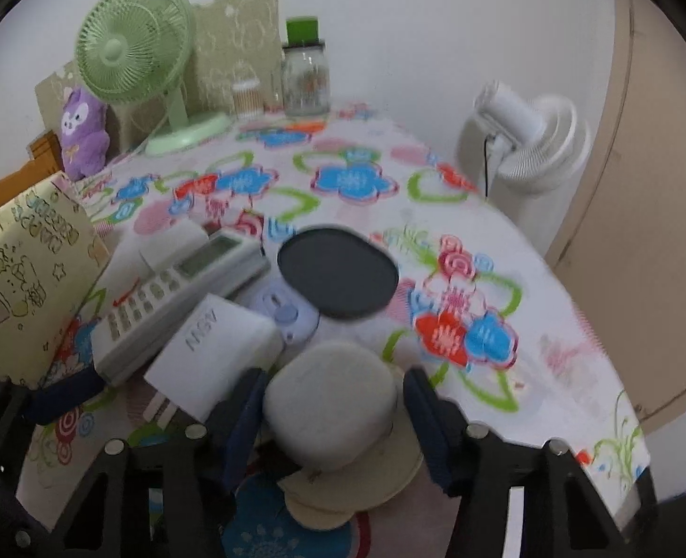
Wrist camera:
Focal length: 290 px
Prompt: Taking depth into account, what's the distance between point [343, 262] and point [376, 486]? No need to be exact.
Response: Around 12cm

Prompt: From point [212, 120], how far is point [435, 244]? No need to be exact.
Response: Around 45cm

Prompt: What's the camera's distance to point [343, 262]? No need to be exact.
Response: Around 16cm

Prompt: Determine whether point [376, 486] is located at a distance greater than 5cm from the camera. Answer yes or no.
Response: Yes

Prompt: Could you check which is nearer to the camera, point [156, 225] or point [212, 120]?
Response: Point [156, 225]

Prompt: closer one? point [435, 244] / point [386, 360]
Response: Point [386, 360]

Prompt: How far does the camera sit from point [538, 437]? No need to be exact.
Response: Around 10cm

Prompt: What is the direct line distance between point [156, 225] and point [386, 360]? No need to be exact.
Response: Around 23cm

